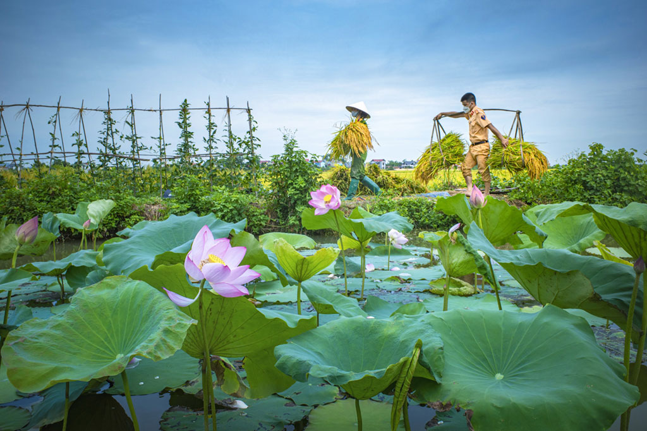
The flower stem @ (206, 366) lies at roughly one hundred twenty-eight centimetres from the camera.
